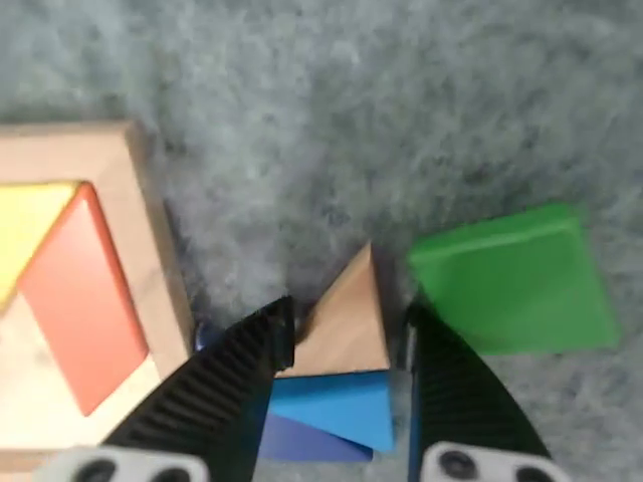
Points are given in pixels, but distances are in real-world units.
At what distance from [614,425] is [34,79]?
0.177 m

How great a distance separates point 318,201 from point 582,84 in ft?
0.182

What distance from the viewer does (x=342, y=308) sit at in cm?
11.4

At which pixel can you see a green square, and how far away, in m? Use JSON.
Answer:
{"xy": [512, 281], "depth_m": 0.103}

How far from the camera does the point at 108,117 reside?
0.310ft

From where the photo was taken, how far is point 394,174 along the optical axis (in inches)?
3.82

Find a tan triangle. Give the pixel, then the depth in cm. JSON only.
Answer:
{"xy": [346, 341], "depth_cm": 12.0}

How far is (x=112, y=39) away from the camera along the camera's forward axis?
8.6cm

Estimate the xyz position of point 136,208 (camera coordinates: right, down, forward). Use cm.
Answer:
(-3.8, -0.6, 9.7)

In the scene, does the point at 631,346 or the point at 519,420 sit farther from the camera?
the point at 631,346

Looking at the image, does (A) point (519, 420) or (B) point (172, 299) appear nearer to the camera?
(A) point (519, 420)

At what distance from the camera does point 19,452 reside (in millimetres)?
158

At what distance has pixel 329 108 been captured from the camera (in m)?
0.090

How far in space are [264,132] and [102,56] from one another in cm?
3.3

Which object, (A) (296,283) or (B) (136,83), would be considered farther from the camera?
(A) (296,283)

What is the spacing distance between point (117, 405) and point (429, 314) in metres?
0.102

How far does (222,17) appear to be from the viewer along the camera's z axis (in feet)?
0.272

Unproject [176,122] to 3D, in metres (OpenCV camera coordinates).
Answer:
(-0.029, -0.023, 0.094)

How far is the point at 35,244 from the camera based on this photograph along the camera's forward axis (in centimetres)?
10.4
